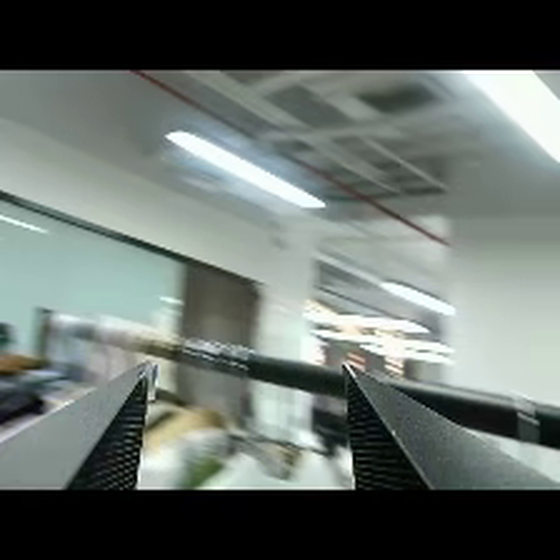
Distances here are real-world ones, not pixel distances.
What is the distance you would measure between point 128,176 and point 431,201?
1821mm

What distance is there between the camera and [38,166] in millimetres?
2994

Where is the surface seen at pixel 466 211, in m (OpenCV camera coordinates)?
(1.294, -0.570, 3.336)

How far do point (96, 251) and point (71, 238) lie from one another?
15.6cm

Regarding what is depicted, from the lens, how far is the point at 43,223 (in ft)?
9.854

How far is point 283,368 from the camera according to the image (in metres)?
0.648

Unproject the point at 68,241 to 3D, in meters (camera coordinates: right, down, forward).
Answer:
(-0.935, -0.366, 3.084)

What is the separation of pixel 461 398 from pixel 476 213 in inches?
122.44

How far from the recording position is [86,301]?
3.116 meters

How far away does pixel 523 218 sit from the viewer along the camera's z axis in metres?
3.117

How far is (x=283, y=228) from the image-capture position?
4203mm

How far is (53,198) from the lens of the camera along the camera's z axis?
302.8 centimetres

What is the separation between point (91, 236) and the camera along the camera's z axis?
3178 millimetres

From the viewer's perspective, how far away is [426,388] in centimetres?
49.8

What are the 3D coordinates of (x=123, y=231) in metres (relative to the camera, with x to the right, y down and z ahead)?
(-0.685, -0.449, 3.302)
